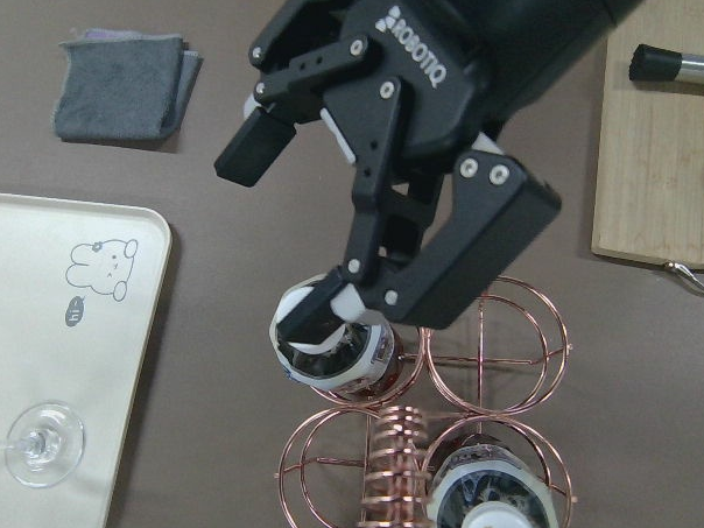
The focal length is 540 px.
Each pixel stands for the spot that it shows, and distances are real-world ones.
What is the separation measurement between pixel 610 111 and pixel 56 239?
539 mm

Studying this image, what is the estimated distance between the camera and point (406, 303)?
0.17m

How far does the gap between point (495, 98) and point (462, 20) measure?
0.03m

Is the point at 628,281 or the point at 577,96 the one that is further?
the point at 577,96

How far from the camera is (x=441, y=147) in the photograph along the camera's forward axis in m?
0.17

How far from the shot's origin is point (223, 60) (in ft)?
1.86

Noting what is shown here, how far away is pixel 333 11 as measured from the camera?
0.22m

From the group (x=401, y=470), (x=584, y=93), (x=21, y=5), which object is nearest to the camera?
(x=401, y=470)

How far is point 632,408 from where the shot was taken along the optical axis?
0.44 metres

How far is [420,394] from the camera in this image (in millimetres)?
453

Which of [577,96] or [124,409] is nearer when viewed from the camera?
[124,409]

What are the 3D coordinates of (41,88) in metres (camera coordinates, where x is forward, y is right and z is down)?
(0.572, -0.329, -0.186)

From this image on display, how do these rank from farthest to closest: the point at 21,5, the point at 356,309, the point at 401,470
the point at 21,5 → the point at 401,470 → the point at 356,309

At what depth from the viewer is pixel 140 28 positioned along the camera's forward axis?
586 millimetres

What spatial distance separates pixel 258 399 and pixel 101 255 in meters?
0.20

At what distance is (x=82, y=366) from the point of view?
1.572 ft

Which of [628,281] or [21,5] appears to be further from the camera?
[21,5]

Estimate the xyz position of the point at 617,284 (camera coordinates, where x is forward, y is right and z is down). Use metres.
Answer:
(0.468, 0.228, 0.018)

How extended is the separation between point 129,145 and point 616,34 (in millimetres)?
493

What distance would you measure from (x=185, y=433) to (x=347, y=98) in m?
0.36

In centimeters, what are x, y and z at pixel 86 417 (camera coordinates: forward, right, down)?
(46.6, -23.0, 13.3)

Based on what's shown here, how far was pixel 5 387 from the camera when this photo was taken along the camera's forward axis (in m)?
0.48

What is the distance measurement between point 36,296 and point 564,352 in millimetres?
473
